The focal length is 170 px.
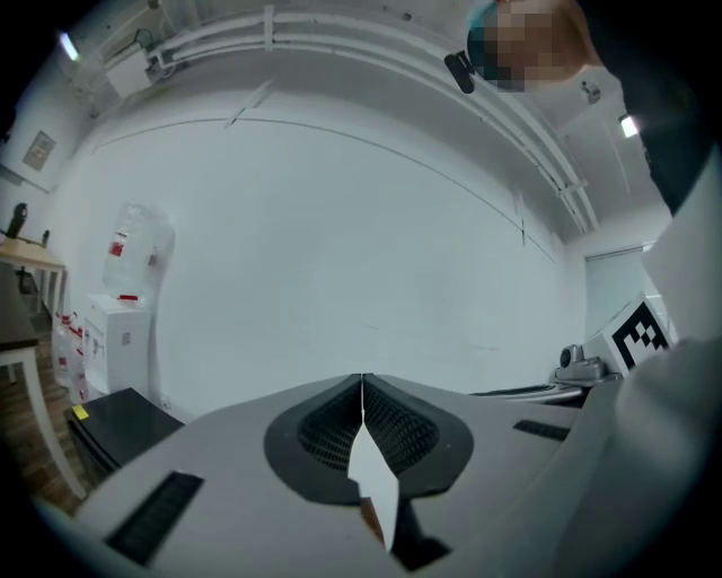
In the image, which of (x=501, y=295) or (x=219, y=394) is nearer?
(x=219, y=394)

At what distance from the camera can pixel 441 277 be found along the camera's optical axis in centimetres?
88.6

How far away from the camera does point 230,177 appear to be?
0.67 m

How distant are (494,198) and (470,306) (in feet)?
3.15

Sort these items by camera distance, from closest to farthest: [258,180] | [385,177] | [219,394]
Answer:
[219,394] → [258,180] → [385,177]

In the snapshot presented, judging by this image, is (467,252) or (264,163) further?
(467,252)

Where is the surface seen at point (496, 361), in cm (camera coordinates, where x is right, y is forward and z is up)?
(94.5, 95.4, -50.1)

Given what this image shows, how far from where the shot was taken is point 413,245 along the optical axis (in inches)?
33.87

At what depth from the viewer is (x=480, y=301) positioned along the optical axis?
3.090ft

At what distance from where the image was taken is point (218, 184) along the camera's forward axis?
0.66 m

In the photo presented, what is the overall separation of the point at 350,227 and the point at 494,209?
3.849ft

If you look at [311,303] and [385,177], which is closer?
[311,303]

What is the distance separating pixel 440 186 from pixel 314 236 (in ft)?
2.83

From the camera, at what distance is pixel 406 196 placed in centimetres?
87.7

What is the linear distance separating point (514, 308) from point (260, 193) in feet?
5.93

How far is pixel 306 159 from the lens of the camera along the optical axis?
0.77 meters

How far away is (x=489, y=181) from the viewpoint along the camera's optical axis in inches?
42.65

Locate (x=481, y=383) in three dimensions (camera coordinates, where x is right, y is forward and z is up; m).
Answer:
(0.791, 0.908, -0.617)

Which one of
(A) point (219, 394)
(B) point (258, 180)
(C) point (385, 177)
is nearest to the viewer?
(A) point (219, 394)

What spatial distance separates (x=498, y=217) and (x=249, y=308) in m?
1.73

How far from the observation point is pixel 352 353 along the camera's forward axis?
0.75 metres

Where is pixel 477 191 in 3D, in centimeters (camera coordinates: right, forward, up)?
(87.4, 102.9, 74.4)

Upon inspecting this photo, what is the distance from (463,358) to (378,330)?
57.5cm
